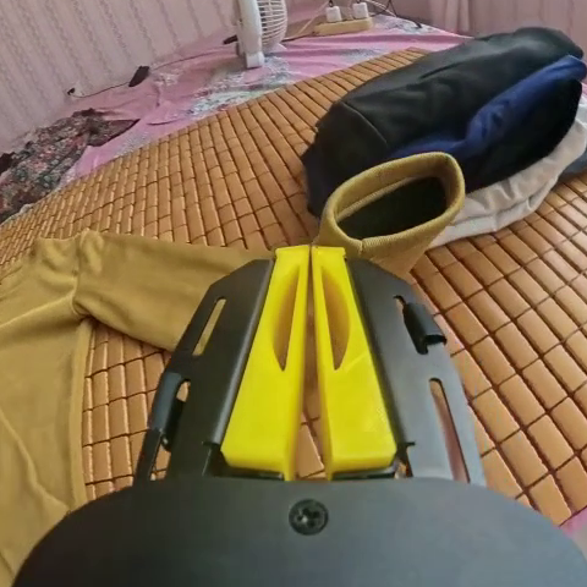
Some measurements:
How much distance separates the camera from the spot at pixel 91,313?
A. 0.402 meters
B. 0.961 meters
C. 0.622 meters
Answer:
A
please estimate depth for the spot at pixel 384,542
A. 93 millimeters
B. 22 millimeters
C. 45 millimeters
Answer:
C
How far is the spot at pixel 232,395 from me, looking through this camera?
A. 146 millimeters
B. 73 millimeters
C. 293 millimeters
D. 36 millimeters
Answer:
B
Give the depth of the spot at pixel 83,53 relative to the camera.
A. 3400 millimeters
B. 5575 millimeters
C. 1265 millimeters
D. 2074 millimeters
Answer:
C
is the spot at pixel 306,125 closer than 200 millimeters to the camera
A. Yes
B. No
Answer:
B
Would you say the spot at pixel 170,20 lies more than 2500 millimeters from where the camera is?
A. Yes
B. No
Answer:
B
